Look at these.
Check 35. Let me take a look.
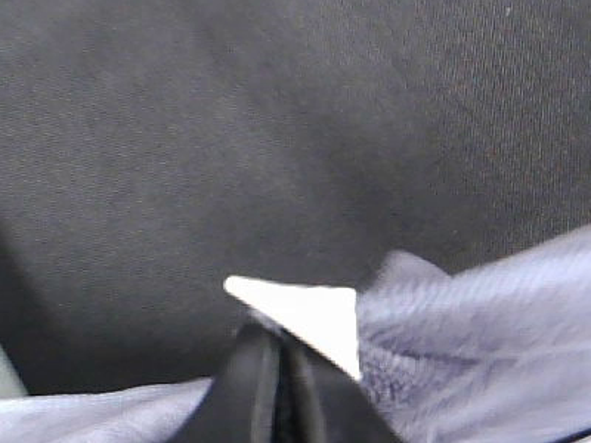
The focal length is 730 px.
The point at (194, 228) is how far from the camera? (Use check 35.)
45.4cm

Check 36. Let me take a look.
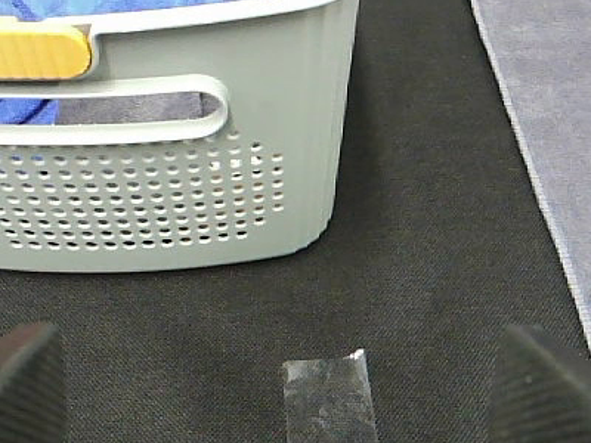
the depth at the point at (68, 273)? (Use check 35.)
45.5cm

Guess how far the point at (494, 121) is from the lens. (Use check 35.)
45.0cm

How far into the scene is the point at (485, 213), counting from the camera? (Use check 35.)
44.0cm

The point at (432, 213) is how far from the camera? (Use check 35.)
44.3cm

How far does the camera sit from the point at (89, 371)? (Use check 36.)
39.6cm

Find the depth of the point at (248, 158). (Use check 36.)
35.4cm

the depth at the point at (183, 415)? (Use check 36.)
38.1cm

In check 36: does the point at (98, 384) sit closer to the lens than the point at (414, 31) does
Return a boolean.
true

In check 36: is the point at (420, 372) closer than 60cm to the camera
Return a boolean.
true

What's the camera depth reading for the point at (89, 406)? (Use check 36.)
38.4cm

